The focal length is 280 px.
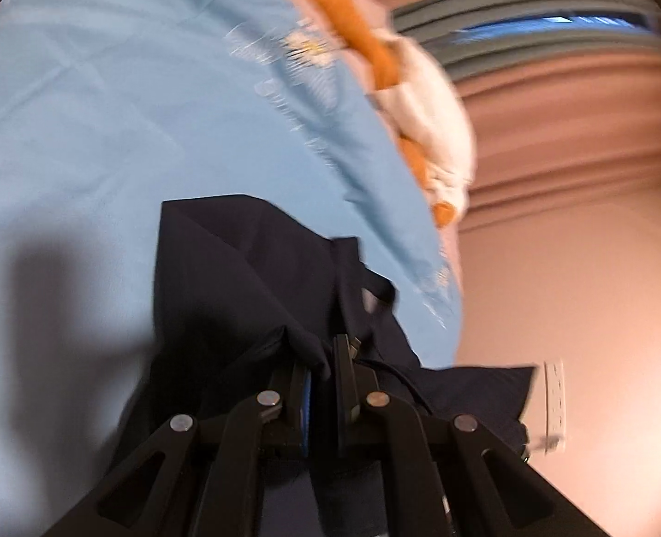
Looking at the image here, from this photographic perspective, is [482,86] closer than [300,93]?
No

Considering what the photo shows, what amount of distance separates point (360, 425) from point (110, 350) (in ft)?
0.502

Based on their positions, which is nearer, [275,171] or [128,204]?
[128,204]

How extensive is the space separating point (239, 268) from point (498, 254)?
62.32 inches

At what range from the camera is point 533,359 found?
1.010 metres

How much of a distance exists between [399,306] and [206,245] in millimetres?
395

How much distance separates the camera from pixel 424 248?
0.540m

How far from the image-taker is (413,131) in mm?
508

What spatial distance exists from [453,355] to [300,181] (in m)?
0.778

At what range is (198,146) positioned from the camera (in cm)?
22.5

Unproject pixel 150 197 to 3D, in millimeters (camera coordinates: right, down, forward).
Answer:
(-136, -54, 178)

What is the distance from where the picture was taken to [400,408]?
71 millimetres

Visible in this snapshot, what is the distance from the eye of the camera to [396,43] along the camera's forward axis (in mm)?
397

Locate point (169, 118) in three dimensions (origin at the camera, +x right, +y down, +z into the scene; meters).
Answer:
(-0.142, -0.135, 0.197)

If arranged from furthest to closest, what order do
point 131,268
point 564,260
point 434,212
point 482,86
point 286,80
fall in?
1. point 564,260
2. point 482,86
3. point 434,212
4. point 286,80
5. point 131,268

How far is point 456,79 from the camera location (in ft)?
2.834

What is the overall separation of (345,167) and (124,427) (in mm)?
381

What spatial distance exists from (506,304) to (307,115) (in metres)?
1.361

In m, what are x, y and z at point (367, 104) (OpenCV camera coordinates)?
(0.053, -0.234, 0.356)

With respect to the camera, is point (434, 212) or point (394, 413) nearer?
point (394, 413)

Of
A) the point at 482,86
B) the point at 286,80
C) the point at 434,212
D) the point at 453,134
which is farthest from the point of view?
the point at 482,86

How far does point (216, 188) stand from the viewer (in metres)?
0.240

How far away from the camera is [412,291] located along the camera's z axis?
1.910 feet
